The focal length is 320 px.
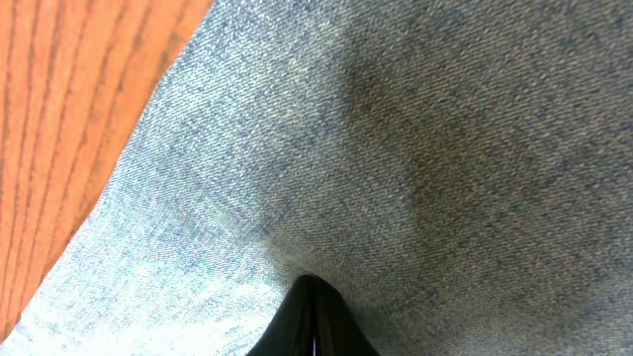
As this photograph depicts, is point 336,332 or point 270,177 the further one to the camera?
point 270,177

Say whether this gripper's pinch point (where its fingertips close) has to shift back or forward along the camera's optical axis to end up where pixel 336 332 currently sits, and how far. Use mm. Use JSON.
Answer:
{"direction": "back", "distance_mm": 34}

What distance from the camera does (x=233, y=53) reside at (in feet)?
0.256

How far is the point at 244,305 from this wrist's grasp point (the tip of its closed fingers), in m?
0.026

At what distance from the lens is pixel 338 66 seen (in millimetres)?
71

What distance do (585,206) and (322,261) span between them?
0.061 metres

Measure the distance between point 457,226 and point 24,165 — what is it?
161 mm

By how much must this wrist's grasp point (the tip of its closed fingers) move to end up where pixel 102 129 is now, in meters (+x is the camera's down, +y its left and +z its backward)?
(-0.051, 0.070, -0.011)

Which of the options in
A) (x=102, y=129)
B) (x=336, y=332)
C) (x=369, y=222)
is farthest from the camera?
(x=102, y=129)

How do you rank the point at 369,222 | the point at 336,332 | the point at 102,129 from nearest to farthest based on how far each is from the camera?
the point at 336,332
the point at 369,222
the point at 102,129

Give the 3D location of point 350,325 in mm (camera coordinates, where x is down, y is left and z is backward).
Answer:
(30, -7, -63)

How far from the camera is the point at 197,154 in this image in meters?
0.092

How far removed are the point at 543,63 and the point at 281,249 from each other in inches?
2.94

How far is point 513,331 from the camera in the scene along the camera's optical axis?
80 millimetres

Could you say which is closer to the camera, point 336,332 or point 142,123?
point 336,332

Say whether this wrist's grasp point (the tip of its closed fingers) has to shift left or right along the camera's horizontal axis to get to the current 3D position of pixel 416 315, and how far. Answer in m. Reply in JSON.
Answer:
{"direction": "right", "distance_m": 0.028}

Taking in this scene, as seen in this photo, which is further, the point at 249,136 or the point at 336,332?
the point at 249,136

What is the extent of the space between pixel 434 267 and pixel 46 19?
0.441 ft

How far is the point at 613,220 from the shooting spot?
64 millimetres

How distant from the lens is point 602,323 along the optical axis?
0.071 meters

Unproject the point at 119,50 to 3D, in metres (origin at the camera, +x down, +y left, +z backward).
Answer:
(-0.037, 0.057, -0.093)

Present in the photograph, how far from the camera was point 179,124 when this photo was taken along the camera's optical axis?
0.091m

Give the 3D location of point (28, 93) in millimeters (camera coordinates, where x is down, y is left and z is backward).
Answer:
(-30, 101, -113)

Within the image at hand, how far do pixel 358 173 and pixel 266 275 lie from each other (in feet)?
0.145

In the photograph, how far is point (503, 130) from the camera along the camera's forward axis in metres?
0.066

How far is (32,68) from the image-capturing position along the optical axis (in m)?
0.108

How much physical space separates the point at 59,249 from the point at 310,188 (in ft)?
0.425
